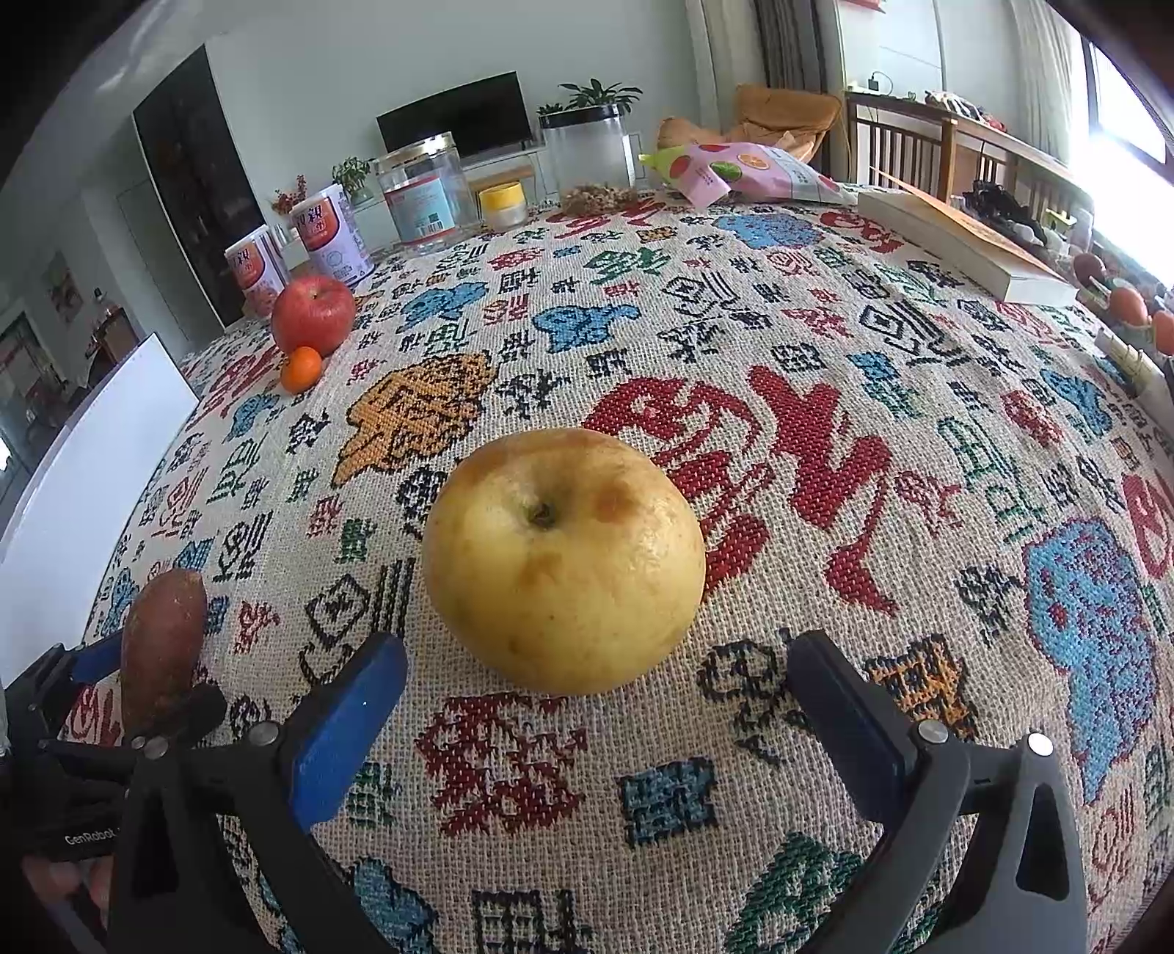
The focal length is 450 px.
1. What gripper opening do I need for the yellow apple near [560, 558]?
Roughly 6.4 cm
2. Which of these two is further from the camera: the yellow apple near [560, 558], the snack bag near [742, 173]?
The snack bag
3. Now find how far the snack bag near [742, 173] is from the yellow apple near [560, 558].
Roughly 42.5 cm
